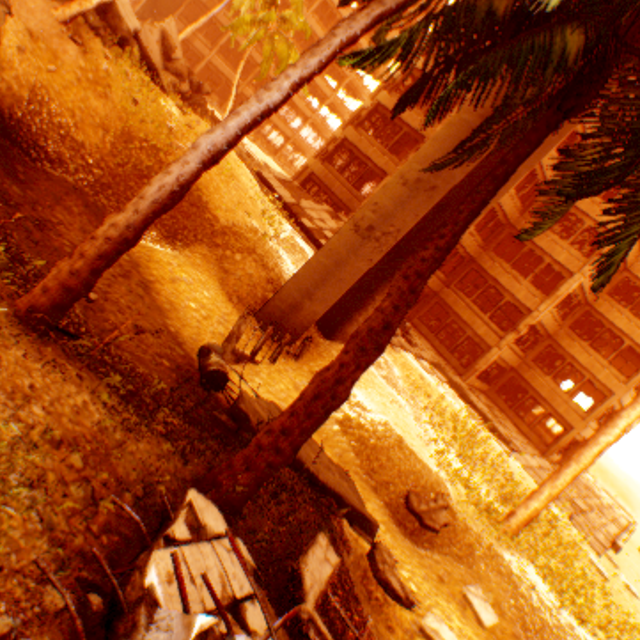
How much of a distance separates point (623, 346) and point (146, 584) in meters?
36.3

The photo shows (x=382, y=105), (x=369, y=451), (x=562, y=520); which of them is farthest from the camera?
(x=382, y=105)

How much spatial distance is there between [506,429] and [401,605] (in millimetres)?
21624

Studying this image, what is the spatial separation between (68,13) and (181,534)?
1554 cm

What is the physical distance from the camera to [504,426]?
32088 millimetres

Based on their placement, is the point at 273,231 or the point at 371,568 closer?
the point at 371,568

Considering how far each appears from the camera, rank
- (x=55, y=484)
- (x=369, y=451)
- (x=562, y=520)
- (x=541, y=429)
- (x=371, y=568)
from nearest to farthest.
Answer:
(x=55, y=484)
(x=371, y=568)
(x=369, y=451)
(x=562, y=520)
(x=541, y=429)

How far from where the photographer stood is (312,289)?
17.8m

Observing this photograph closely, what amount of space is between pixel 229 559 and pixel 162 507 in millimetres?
844

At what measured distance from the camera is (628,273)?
118 ft

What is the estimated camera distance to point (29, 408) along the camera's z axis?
4817 millimetres

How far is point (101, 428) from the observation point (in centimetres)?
563

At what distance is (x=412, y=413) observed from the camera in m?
20.6

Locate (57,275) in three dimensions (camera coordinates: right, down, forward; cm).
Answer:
(-300, -52, 621)

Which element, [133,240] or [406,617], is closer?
[133,240]

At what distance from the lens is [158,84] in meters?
20.0

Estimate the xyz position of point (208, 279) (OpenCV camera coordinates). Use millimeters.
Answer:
(-3668, -1393, 18113)

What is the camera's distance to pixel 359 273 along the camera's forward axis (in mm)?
18338

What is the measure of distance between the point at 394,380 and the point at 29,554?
18.9 metres

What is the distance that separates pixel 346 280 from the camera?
18.2 m

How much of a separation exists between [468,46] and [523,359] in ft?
102

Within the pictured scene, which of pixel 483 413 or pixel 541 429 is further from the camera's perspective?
pixel 541 429

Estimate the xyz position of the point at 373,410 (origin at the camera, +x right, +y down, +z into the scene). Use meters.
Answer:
(1.51, 2.58, 17.57)
